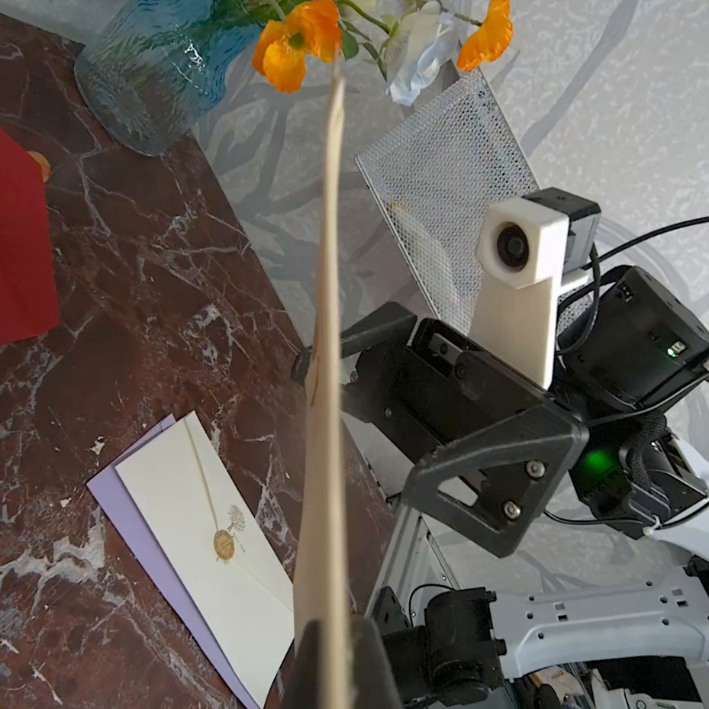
Q: From the image, estimate how long the cream envelope located at 240,591 really is.
A: 21.9 cm end to end.
Q: How far is the cream envelope located at 240,591 from where the picture was taken?
A: Close to 45.3 cm.
